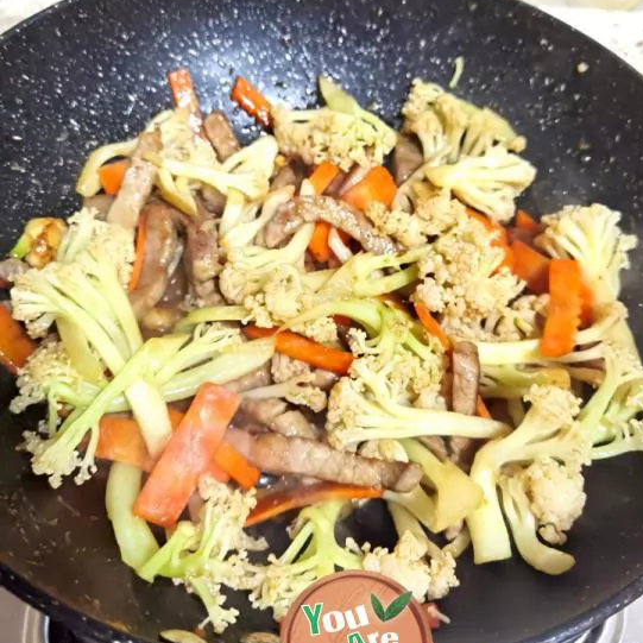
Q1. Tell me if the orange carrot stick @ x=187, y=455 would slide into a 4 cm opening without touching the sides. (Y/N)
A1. Y

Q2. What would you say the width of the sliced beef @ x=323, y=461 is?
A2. 1.4 cm or so.

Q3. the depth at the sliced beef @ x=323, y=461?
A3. About 48.2 cm.

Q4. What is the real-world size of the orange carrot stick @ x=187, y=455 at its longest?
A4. 6.3 cm end to end.

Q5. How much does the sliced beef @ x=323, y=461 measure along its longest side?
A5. 7.9 cm end to end.

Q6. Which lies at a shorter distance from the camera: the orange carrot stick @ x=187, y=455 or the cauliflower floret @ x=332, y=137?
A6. The orange carrot stick is the nearer one.

